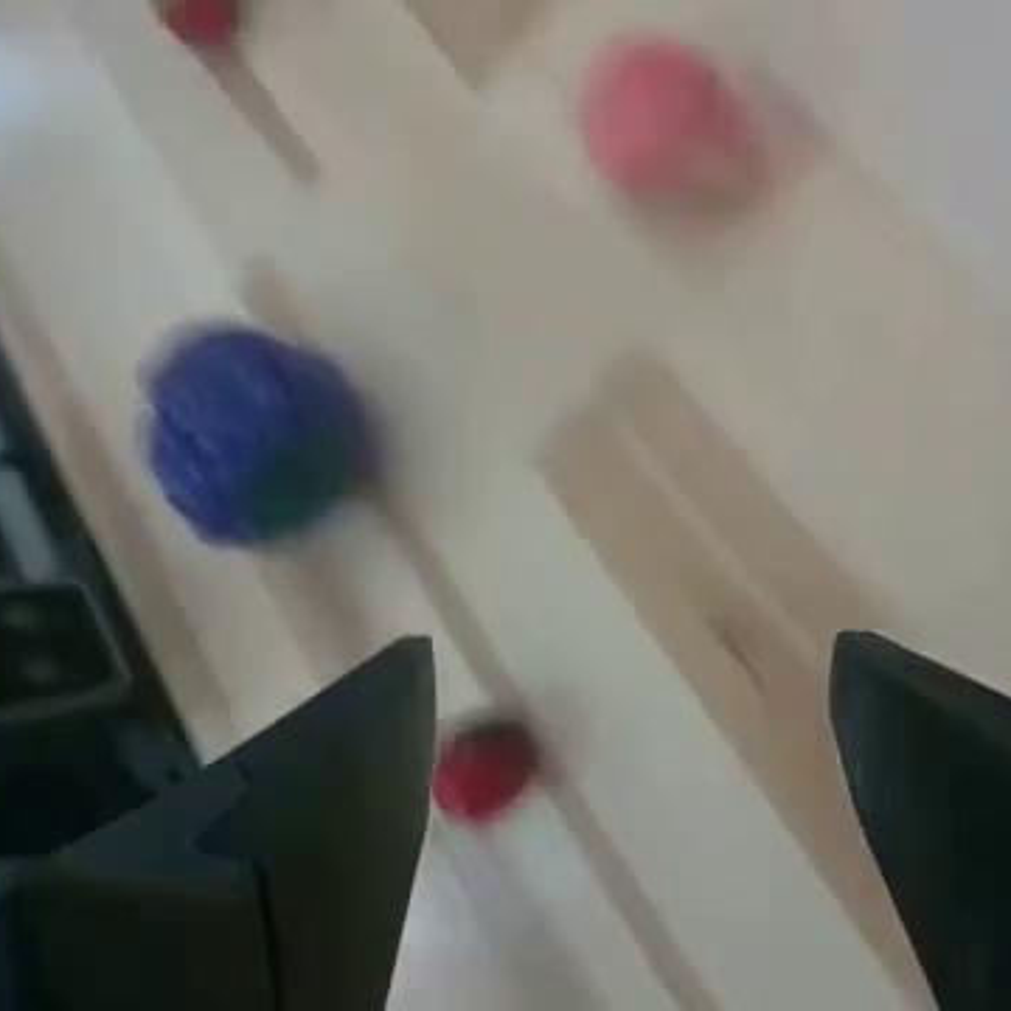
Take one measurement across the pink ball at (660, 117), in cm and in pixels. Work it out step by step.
Physical size ≈ 3.2 cm
Endpoints: (582, 117), (748, 117)
Size in pixels = 748 - 582 = 166 px
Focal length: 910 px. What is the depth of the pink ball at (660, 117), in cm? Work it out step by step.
Distance from the camera = focal length × physical size / size in pixels = 910 × 3.2 / 166 = 17.5 cm
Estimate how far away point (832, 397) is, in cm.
17.2
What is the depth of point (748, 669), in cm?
18.1
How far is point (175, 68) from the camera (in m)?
0.273
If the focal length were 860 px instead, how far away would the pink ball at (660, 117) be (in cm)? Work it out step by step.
Distance from the camera = focal length × physical size / size in pixels = 860 × 3.2 / 166 = 16.6 cm
